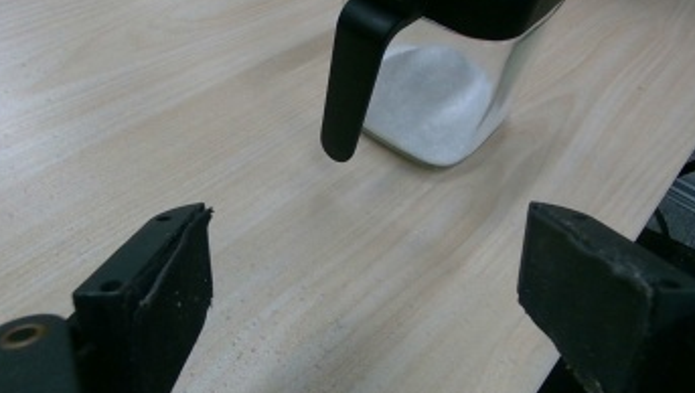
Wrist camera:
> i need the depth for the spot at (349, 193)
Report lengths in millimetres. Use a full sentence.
In this image, the depth of the spot at (349, 193) is roughly 186mm.
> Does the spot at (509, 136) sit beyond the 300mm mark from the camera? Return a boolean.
False
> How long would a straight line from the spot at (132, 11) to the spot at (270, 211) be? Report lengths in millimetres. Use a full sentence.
The distance of the spot at (132, 11) from the spot at (270, 211) is about 171mm.
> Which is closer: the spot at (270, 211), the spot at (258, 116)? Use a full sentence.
When the spot at (270, 211) and the spot at (258, 116) are compared by distance to the camera, the closer is the spot at (270, 211).
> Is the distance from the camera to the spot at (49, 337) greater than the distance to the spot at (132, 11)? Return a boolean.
False
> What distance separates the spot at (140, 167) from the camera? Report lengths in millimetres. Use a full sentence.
Looking through the camera, the spot at (140, 167) is about 183mm away.
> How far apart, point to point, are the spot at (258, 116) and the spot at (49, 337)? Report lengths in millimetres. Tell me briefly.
Straight-line distance, the spot at (258, 116) to the spot at (49, 337): 161mm.
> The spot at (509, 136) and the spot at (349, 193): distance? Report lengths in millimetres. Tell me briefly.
Straight-line distance, the spot at (509, 136) to the spot at (349, 193): 91mm.
